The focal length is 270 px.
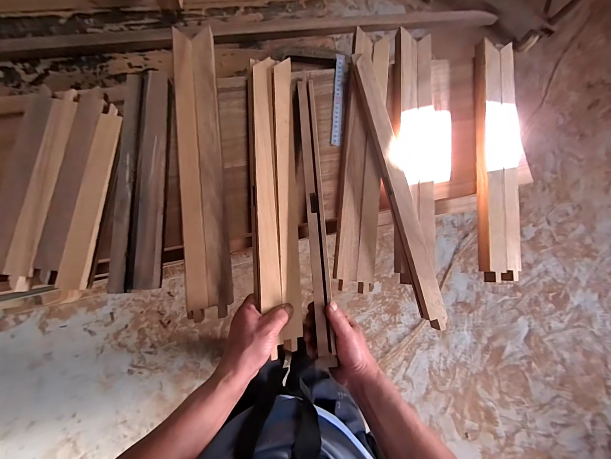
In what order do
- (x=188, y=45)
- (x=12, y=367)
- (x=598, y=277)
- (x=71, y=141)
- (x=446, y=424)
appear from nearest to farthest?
(x=71, y=141)
(x=188, y=45)
(x=12, y=367)
(x=446, y=424)
(x=598, y=277)

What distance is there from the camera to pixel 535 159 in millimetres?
1467

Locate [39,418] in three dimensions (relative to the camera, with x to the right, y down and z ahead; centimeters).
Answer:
(-100.2, 71.1, 100.7)

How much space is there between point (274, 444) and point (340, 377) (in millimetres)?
123

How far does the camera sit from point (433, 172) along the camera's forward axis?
20.19 inches

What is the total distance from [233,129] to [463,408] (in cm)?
155.6

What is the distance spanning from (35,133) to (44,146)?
2.5 cm

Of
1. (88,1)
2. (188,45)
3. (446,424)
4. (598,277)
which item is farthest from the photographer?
(598,277)

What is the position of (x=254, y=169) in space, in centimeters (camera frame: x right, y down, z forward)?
(-8.4, -9.8, 43.8)

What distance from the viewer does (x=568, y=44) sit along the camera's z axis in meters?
1.575

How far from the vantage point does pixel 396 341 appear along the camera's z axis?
1.282m

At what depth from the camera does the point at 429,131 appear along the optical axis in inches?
20.60

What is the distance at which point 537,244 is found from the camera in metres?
1.457

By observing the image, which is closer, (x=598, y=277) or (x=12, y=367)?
(x=12, y=367)

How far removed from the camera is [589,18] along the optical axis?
5.281 feet

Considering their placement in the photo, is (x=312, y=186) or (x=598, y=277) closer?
(x=312, y=186)

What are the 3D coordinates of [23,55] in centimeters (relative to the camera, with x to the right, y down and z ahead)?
(-56.6, -34.9, 53.7)

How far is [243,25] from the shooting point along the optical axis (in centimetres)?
60.2

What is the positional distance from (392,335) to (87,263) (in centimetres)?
124.3

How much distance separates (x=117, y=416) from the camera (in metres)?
1.060

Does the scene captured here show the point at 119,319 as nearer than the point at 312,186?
No

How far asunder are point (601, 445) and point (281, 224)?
205.5cm

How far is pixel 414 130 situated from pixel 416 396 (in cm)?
124.8
